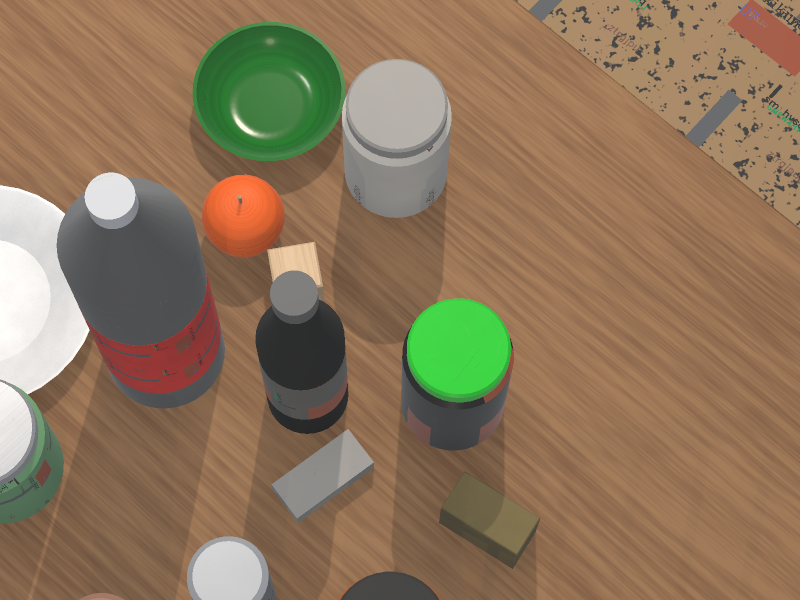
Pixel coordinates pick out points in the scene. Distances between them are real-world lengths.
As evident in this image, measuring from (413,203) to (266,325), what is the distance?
21.6cm

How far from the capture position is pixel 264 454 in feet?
4.696

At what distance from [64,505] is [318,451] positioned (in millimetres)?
188

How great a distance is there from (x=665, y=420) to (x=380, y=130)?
0.301 meters

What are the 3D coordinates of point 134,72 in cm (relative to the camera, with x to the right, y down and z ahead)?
(-20.7, -17.7, 152.8)

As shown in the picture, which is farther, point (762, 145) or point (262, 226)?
point (762, 145)

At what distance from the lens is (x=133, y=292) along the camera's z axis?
3.980ft

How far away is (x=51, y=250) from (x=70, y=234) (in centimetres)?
26.4

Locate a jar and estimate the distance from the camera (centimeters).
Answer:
[396,138], 137.5 centimeters

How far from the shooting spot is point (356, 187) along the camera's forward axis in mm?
1462

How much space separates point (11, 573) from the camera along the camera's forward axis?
140.2 cm

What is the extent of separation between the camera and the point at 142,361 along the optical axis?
1.330 meters

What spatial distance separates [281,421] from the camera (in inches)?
56.21

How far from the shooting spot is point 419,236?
1.487 metres

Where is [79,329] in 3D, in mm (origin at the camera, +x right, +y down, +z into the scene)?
(-236, 22, 1442)

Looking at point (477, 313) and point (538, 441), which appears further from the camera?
point (538, 441)

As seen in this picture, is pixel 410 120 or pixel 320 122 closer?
pixel 410 120

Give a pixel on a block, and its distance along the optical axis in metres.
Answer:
[323,476], 1.410 metres

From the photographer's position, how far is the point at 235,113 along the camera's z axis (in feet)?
4.966
